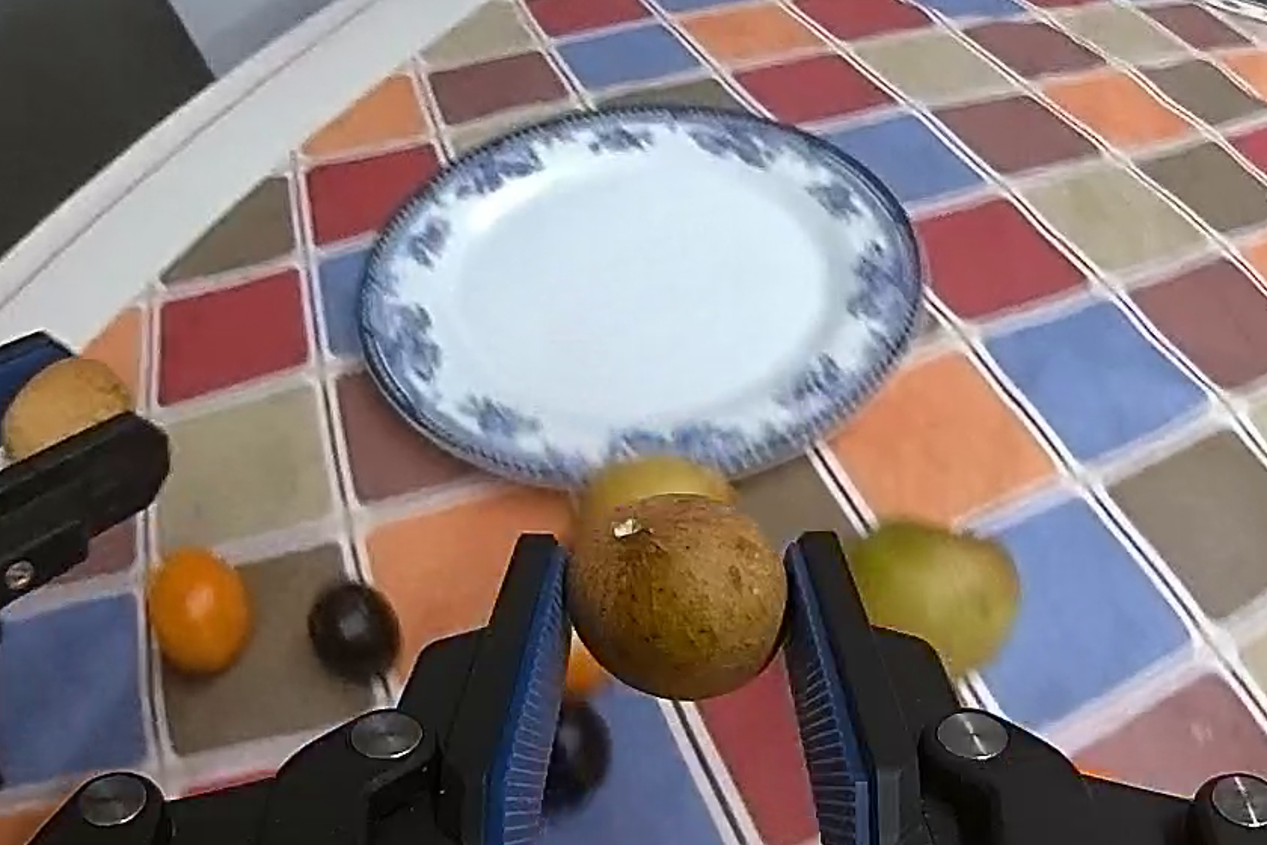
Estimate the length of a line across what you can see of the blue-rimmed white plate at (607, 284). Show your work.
Physical size ≈ 21.4 cm
Opposite edges: (360, 311), (920, 276)
Size in pixels = √((920 - 360)² + (311 - 276)²) = 561 px
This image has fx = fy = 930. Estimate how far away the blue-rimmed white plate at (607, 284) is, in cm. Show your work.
Depth = focal length · physical size / size in pixels = 930 · 21.4 / 561 = 35.5 cm
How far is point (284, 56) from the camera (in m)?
0.543
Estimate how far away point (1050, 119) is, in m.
0.454
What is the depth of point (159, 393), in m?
0.333
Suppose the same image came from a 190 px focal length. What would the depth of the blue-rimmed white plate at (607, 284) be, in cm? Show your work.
Depth = focal length · physical size / size in pixels = 190 · 21.4 / 561 = 7.2 cm
